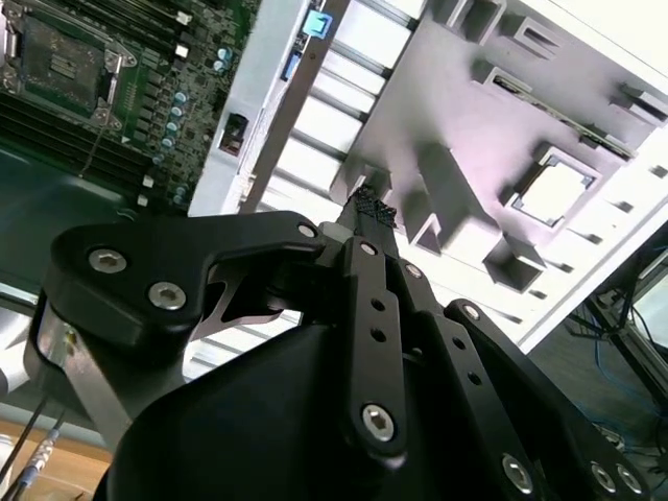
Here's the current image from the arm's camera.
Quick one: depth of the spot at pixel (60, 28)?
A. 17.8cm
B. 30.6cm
B
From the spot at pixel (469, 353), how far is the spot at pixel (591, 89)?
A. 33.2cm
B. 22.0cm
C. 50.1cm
A
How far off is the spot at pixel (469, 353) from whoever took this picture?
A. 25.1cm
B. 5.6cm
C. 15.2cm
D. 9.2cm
D
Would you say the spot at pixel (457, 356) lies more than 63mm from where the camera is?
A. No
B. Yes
B
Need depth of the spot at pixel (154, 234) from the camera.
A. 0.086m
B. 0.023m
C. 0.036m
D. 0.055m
A
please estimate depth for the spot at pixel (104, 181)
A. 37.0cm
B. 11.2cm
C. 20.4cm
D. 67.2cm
A
